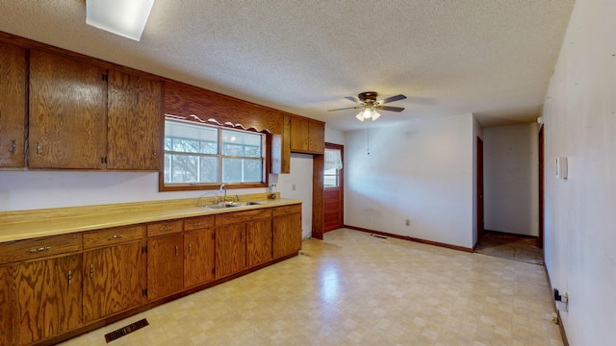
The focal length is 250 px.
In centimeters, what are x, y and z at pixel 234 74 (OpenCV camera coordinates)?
(-76, -102, 262)

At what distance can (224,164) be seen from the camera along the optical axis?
147 inches

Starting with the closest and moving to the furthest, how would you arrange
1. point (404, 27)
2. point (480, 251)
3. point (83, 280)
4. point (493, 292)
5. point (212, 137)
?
point (404, 27) → point (83, 280) → point (493, 292) → point (212, 137) → point (480, 251)

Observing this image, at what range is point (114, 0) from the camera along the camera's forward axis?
1.45m

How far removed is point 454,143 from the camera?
14.4 ft

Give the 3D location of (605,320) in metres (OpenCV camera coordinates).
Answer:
(1.29, 0.64, 1.10)

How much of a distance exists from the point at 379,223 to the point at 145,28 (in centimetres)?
496

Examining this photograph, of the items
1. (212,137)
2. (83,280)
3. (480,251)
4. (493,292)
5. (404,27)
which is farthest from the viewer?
(480,251)

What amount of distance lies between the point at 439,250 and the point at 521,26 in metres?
3.57

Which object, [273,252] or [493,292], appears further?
[273,252]

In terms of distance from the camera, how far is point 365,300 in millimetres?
2658

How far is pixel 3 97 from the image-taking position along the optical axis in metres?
1.92

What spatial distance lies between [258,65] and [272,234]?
225 centimetres

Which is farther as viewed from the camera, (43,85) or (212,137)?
(212,137)

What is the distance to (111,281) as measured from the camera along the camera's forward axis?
87.0 inches

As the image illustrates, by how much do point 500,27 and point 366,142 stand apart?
392 cm

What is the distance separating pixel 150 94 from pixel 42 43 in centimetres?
82

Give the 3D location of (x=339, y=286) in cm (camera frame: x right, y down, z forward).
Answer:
(37, 133, 296)

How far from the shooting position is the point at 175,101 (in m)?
2.87

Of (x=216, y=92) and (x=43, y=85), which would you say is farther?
(x=216, y=92)

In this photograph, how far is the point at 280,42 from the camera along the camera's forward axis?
1.99 meters

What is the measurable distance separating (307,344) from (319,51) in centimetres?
237

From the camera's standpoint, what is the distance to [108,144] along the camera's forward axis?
2.41m
